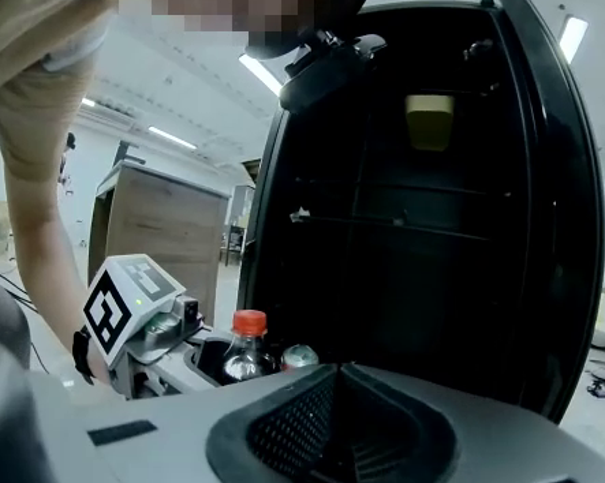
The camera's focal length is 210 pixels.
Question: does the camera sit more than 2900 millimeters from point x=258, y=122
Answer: yes

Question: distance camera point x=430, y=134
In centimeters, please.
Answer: roughly 38.0 centimeters

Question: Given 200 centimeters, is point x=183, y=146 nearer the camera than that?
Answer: no

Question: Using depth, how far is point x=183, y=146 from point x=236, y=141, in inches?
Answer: roughly 61.0 inches

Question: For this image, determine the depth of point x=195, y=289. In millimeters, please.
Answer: roughly 804 millimeters

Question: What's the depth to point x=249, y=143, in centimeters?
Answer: roughly 477.3 centimeters

